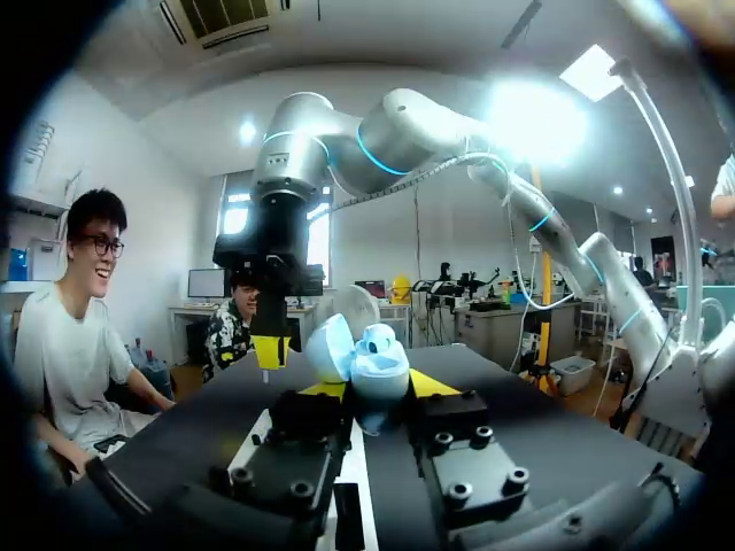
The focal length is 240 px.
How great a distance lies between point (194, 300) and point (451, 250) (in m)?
3.214

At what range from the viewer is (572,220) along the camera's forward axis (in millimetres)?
3022

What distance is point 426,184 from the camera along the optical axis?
9.382 feet

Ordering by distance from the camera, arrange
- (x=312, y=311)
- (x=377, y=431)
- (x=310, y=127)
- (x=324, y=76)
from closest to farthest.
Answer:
(x=377, y=431)
(x=310, y=127)
(x=324, y=76)
(x=312, y=311)

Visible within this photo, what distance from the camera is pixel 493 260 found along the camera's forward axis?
2879mm

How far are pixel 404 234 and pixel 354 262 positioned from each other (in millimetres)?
684

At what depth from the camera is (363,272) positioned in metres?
2.809

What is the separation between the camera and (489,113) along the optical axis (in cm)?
181.9

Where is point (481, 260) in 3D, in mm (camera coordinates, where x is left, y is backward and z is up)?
(-1316, -2874, 266)

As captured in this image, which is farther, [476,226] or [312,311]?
[476,226]

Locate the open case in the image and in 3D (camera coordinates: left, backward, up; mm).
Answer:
(368, 365), at (4, -90, -33)

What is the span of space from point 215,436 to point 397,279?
7.214 feet

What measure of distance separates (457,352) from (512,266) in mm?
2764

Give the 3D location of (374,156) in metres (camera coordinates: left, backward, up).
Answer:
(0.004, -0.279, 0.158)

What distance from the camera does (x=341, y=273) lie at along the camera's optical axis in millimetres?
2797

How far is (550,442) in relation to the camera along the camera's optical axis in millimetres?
194

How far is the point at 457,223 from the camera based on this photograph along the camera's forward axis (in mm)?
2875

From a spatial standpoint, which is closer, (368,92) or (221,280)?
(368,92)
